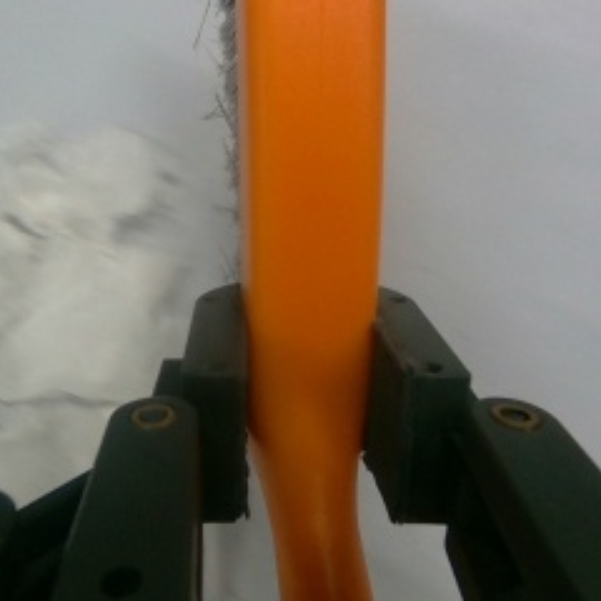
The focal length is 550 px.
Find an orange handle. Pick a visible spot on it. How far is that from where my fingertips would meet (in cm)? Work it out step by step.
Where the fingertips would meet: pixel (295, 331), depth ≈ 11.2 cm
Orange handle: pixel (314, 41), depth ≈ 8.1 cm
Forward = object depth − fingertip depth = 8.1 − 11.2 = -3.1 cm
Right of the fingertips ≈ 0.0 cm
Down from the fingertips ≈ -4.5 cm
Distance = √(forward² + right² + down²) = √((-3.1)² + 0.0² + (-4.5)²) = 5.5 cm
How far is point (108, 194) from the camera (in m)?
0.188
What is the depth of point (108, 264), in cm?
17.9
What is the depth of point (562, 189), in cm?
17.3
